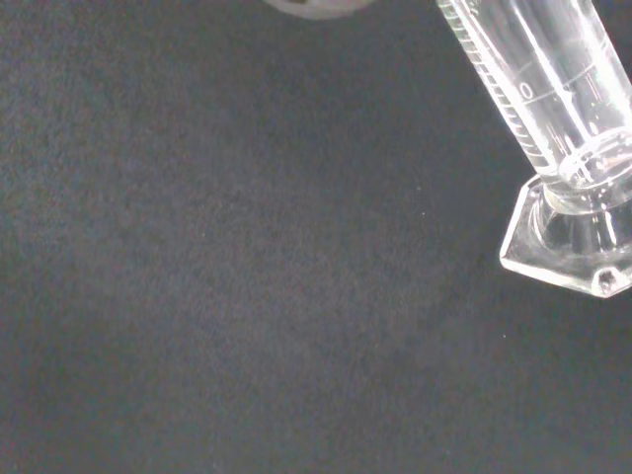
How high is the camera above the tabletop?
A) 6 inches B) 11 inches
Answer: B) 11 inches
